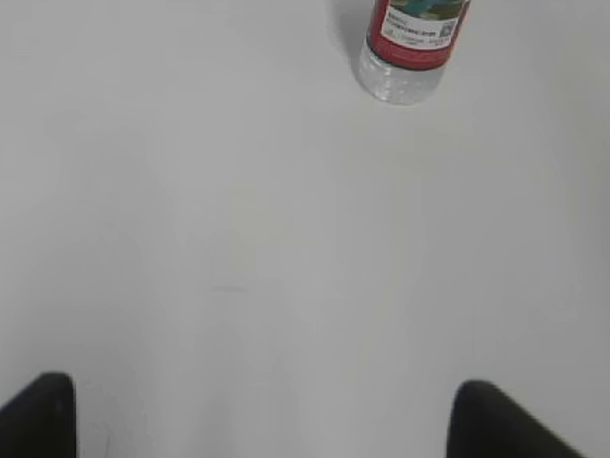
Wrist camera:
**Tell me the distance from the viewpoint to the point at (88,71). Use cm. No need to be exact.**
50 centimeters.

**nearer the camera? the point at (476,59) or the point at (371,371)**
The point at (371,371).

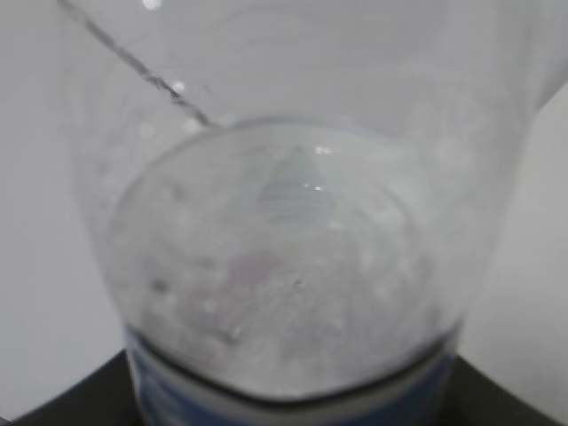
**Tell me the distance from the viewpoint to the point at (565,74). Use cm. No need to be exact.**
39 centimeters.

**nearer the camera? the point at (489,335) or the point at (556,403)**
The point at (556,403).

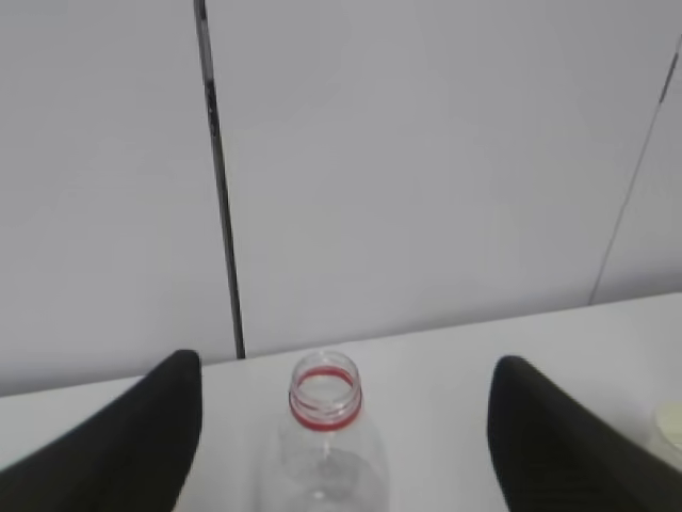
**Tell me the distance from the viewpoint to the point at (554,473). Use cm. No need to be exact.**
9 centimeters.

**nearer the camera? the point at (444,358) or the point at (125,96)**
The point at (125,96).

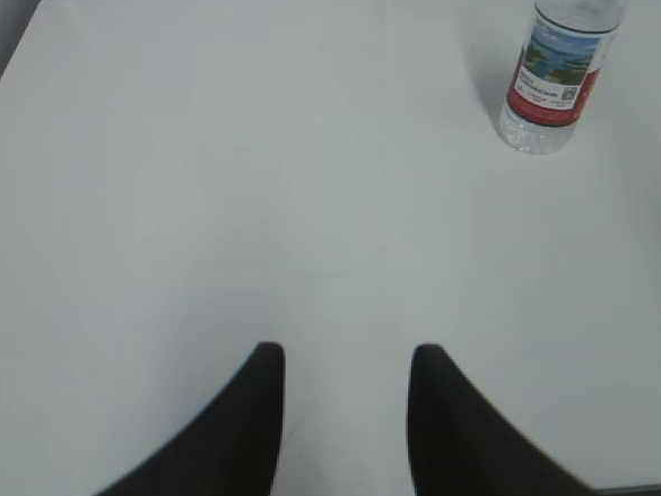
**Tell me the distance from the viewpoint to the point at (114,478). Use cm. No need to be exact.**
33 centimeters.

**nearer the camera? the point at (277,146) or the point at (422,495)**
The point at (422,495).

